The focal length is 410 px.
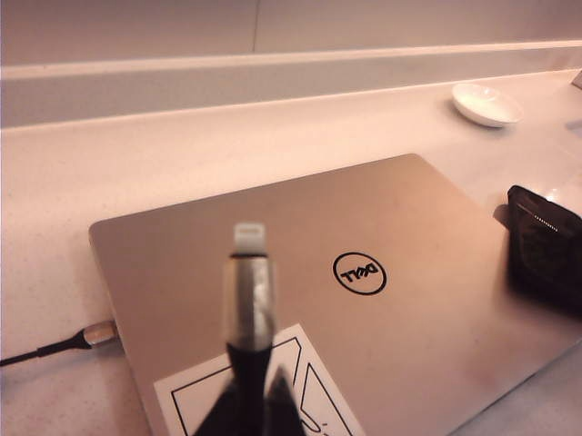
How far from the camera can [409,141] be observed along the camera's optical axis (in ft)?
1.639

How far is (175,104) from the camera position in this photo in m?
0.446

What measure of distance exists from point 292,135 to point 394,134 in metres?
0.131

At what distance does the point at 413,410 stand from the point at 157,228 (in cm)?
20.5

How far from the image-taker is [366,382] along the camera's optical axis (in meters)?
0.242

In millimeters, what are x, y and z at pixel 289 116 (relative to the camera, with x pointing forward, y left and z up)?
(489, 11, 122)

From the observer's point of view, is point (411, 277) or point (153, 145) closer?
point (411, 277)

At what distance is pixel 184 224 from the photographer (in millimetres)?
305

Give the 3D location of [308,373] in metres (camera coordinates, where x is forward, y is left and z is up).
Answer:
(0.239, -0.006, -0.090)

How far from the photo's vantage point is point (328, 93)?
0.545 m

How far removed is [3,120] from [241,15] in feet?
0.813

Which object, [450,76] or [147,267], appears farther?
[450,76]

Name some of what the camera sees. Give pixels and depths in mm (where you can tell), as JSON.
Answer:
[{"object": "cable", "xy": [249, 300]}, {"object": "small white dish", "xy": [487, 103], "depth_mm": 604}, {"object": "laptop", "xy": [309, 291], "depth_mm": 282}]

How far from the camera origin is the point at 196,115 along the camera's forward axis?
0.454m

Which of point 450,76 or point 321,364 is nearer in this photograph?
point 321,364

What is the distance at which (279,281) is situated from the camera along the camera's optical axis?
11.17 inches

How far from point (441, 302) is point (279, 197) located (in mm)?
150

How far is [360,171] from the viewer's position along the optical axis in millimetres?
398
